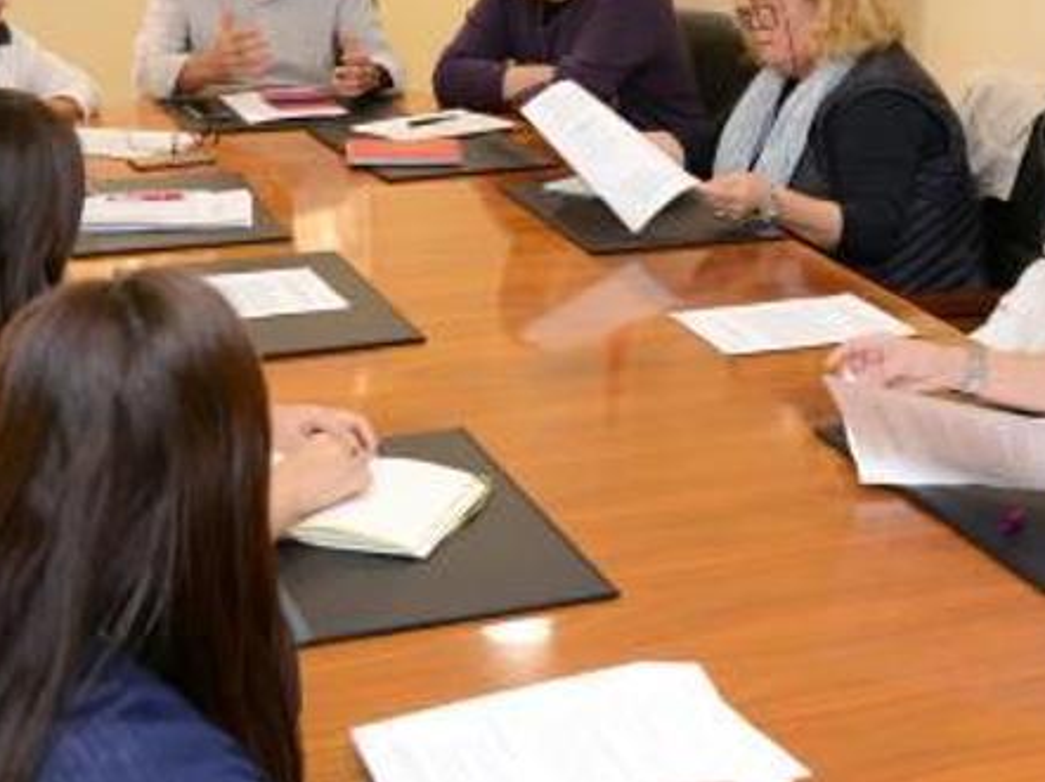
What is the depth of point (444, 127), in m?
3.846
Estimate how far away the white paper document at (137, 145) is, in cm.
371.9
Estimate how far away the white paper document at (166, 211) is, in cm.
315.4
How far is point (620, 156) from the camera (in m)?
3.238
